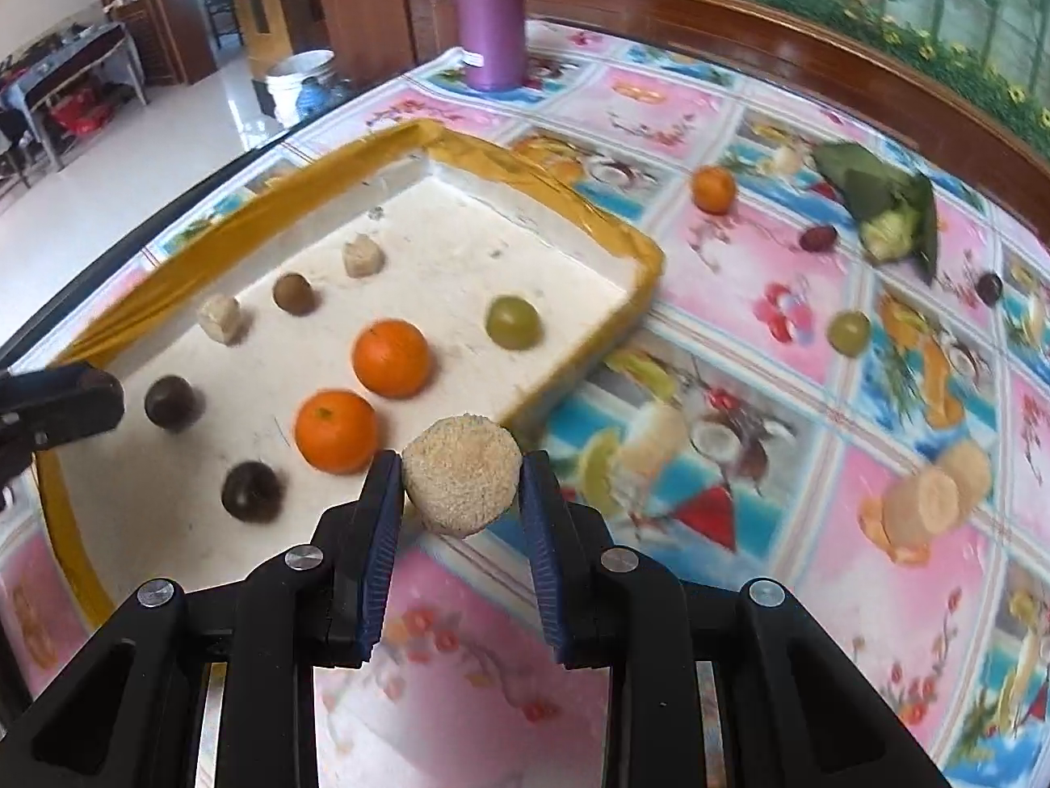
To crop the green fruit located at (514,326) out of the photo while keeping the dark fruit located at (249,490), which edge should you trim from: bottom or top? Top
If a plate must go to the left of both the green fruit located at (514,326) and the dark fruit located at (249,490) in the image, which one must it go beside, the green fruit located at (514,326) or the dark fruit located at (249,490)? The dark fruit
With the photo rotated by two full turns, is the dark fruit located at (249,490) to the right or left of the green fruit located at (514,326)? Left
